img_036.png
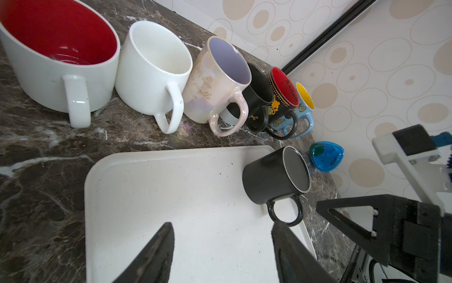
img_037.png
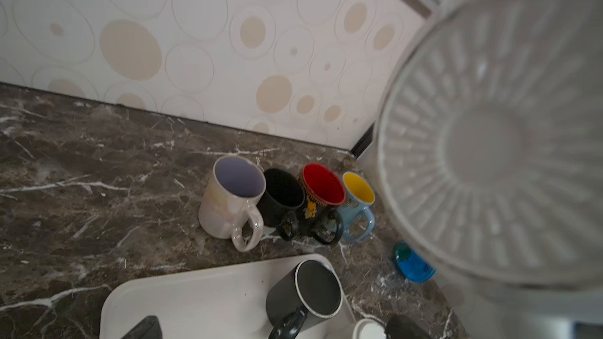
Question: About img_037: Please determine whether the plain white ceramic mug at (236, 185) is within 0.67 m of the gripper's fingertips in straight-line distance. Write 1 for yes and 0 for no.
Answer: 1

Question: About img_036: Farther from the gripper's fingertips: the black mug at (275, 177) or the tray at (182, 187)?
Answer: the black mug

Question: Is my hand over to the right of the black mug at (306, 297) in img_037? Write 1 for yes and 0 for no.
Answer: 0

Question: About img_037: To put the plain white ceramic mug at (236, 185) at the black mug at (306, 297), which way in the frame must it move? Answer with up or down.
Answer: down

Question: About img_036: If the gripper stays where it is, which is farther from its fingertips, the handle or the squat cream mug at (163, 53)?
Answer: the squat cream mug

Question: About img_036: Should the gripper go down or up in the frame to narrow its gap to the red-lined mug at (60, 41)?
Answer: up

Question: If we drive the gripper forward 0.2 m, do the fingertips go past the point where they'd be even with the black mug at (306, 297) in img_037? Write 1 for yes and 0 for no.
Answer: 1

